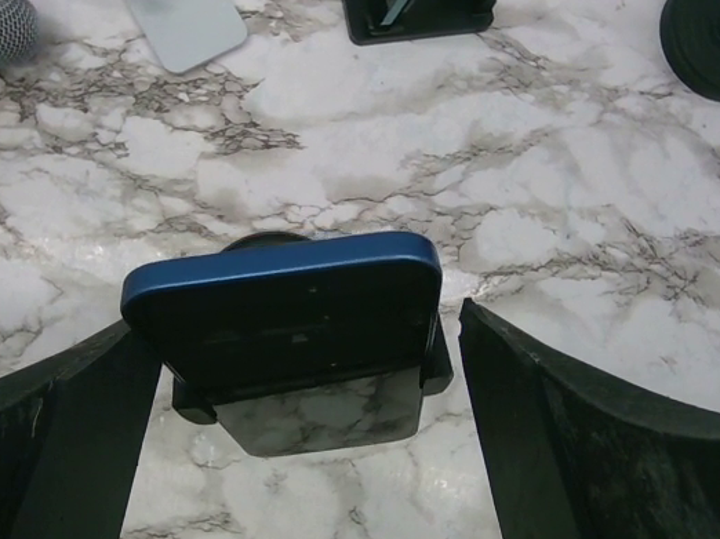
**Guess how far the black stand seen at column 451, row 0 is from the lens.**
roughly 40.8 centimeters

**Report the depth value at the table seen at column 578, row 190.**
roughly 42.9 centimeters

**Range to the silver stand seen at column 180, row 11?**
roughly 37.3 centimeters

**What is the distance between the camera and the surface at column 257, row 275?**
roughly 11.6 centimeters

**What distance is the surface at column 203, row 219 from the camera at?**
roughly 37.4 centimeters

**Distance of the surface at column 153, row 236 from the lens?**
roughly 36.7 centimeters

